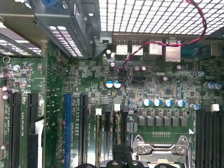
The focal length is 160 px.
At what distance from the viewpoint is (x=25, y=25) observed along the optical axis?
0.101 meters

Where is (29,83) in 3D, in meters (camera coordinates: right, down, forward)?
(-0.101, 0.000, 0.194)

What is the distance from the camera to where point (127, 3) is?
11.1 cm

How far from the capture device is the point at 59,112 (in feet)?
0.506

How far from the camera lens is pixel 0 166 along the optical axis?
0.186 m

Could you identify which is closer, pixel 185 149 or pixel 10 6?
pixel 10 6

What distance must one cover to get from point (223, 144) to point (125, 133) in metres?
0.122

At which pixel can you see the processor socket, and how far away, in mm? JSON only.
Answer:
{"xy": [160, 149], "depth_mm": 189}

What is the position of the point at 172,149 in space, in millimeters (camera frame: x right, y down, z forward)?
(74, 80, 192)

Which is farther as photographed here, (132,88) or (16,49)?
(132,88)

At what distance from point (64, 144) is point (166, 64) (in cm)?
14.7

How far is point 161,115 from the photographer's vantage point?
7.68 inches

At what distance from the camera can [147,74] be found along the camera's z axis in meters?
0.199

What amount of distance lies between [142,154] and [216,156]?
9.3cm

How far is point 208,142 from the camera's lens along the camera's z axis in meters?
0.193

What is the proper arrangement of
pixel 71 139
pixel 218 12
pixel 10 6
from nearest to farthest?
1. pixel 10 6
2. pixel 218 12
3. pixel 71 139

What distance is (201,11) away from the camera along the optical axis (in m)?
0.097

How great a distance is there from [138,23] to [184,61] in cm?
9.3
